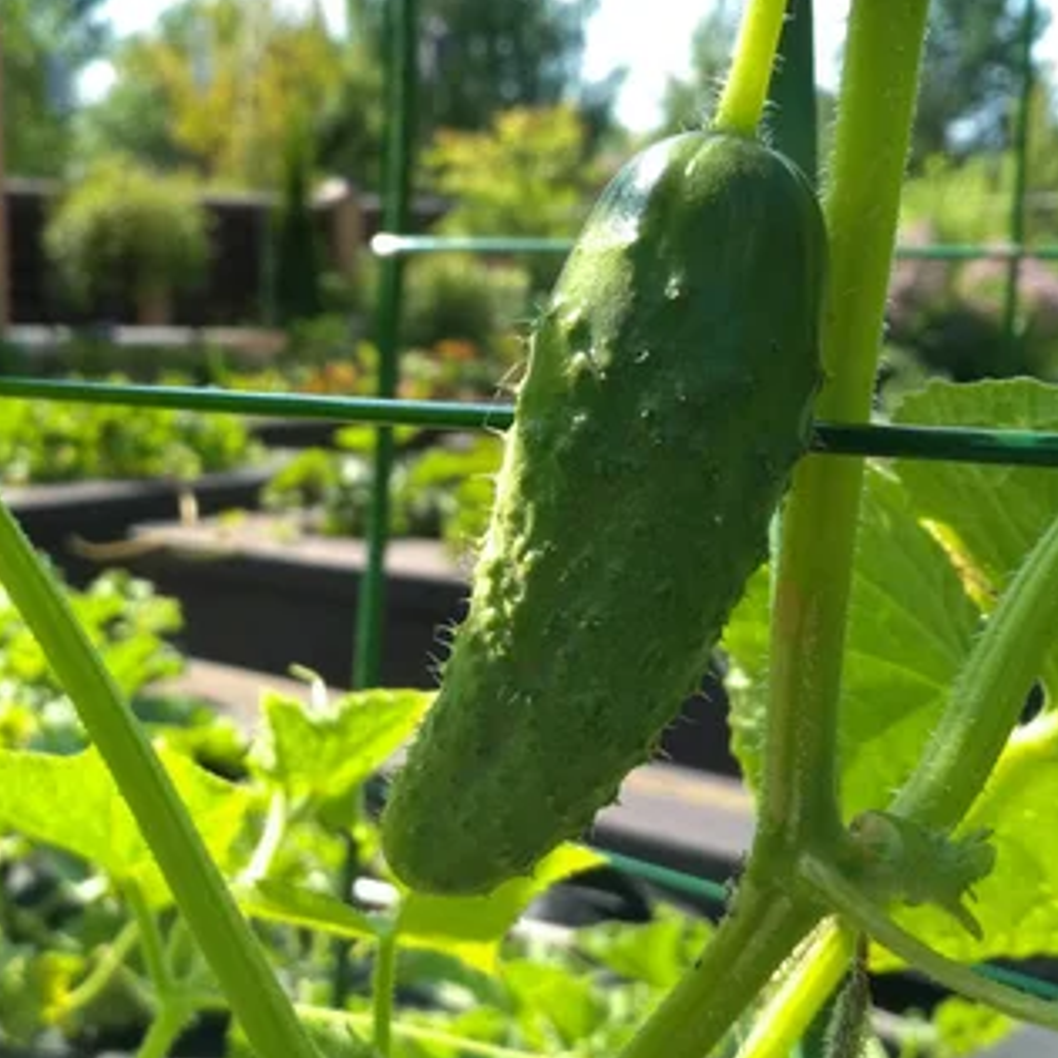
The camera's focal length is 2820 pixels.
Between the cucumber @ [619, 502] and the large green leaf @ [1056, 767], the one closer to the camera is the cucumber.
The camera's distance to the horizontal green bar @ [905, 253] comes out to 54.7 cm.
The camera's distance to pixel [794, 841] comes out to 37.2 cm.
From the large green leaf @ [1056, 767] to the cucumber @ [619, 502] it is 11.3 cm.
